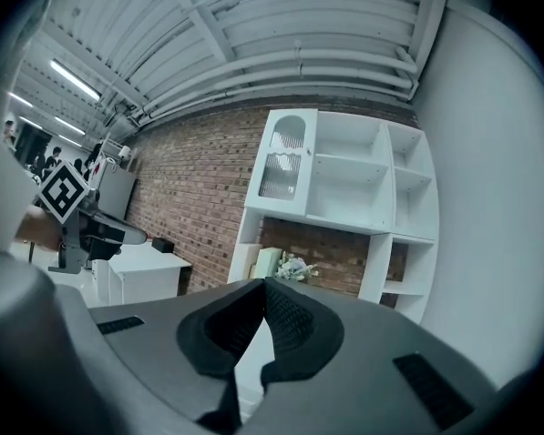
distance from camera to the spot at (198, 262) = 105 cm.
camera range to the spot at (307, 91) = 107 cm.
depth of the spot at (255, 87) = 106 cm.
